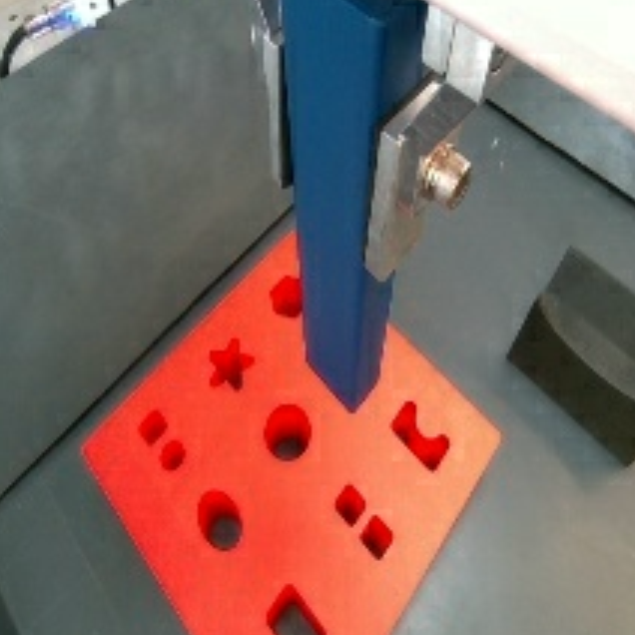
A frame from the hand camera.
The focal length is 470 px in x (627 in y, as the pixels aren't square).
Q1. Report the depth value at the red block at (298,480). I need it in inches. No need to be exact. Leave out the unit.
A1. 14

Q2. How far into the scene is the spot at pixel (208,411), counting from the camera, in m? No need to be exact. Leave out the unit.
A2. 0.37

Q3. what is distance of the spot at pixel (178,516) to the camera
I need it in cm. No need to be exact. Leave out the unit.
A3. 33

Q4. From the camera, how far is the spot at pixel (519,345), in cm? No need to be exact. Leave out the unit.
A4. 43

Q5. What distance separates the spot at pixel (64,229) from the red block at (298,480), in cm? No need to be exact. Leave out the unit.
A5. 25

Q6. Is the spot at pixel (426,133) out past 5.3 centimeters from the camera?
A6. Yes.

